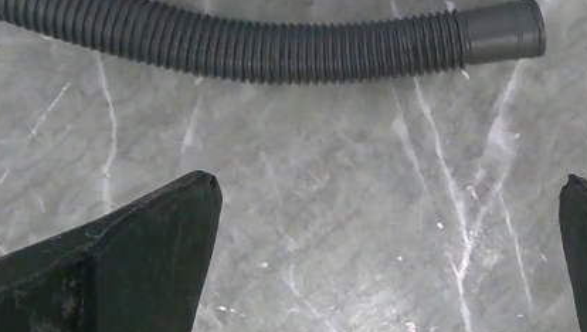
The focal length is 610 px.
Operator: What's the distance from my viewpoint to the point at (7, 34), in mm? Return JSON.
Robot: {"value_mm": 268}
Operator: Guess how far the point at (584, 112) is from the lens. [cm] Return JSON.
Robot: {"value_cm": 25.1}
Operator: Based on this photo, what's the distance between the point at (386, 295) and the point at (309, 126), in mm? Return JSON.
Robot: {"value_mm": 83}
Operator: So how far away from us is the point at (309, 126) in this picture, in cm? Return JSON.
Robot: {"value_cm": 26.4}
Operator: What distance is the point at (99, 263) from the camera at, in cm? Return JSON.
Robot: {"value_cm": 10.2}
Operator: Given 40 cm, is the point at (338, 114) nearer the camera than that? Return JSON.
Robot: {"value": true}
